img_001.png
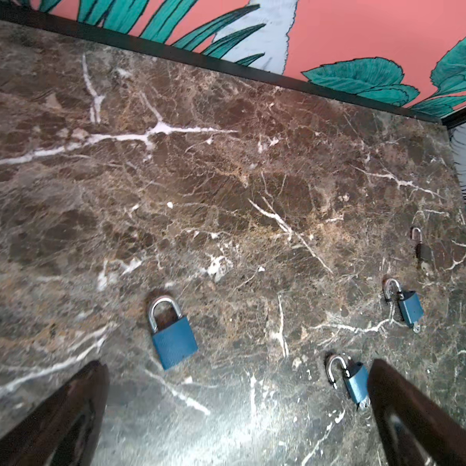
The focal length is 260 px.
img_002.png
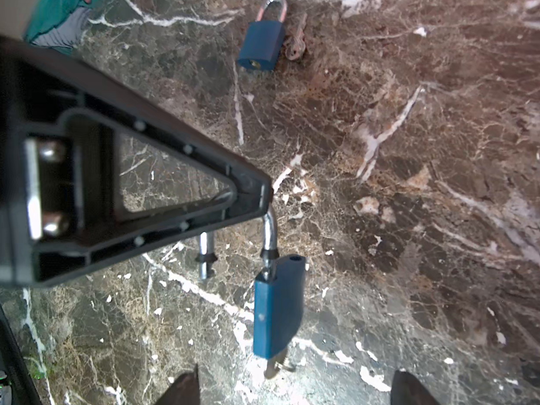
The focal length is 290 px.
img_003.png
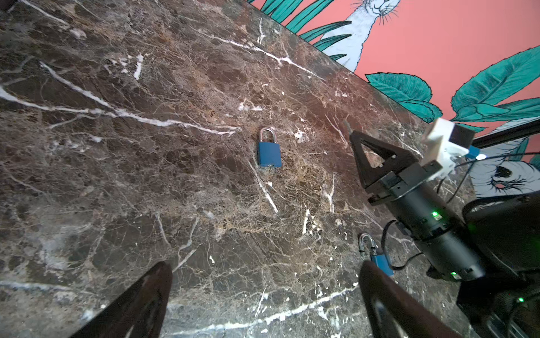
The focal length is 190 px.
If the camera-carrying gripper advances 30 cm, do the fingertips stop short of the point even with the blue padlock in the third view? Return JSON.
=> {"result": false}
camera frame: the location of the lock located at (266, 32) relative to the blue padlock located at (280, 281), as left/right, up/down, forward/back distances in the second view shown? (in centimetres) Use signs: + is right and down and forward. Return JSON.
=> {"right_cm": -1.8, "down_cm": -17.8, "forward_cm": 12.5}
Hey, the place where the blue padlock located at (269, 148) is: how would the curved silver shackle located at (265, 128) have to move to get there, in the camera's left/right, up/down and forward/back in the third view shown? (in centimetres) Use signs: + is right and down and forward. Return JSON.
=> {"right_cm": 0.6, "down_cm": 3.2, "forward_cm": -1.7}
